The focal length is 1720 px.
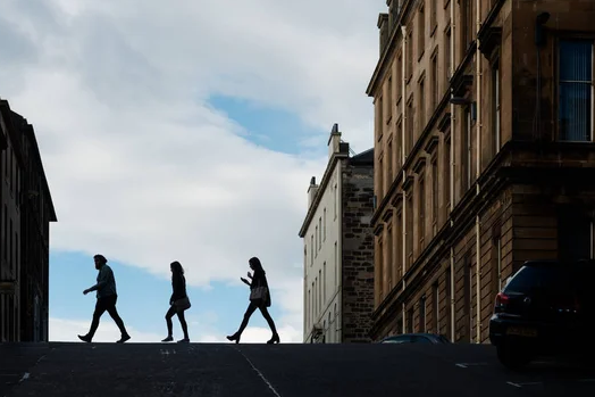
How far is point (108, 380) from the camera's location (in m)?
23.0

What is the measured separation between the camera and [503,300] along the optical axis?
25417 mm

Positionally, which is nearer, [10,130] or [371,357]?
[371,357]

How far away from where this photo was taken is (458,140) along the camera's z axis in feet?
176

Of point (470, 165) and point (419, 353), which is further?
point (470, 165)

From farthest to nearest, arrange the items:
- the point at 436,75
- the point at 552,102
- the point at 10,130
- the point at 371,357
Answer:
the point at 10,130 > the point at 436,75 > the point at 552,102 > the point at 371,357

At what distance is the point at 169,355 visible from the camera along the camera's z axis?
27.4 m

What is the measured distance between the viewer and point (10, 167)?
236 feet

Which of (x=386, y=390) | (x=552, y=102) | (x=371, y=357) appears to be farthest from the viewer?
(x=552, y=102)

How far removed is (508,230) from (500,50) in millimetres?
5413

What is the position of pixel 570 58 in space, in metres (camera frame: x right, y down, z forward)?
(7.45, -3.81, 46.85)

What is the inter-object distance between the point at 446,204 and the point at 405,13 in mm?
12402

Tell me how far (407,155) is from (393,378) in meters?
41.7

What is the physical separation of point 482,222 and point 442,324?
7093mm

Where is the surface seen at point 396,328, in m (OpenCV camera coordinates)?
(3.81, 4.96, 65.75)

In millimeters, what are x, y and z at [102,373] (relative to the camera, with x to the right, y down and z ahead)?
(-2723, 2445, 23955)

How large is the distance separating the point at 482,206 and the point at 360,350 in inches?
807

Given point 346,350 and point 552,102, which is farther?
point 552,102

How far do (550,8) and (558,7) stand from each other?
0.71 ft

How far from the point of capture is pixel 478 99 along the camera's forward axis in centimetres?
5055

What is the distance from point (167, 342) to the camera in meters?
31.9

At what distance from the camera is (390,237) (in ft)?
228

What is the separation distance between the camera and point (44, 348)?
29461mm
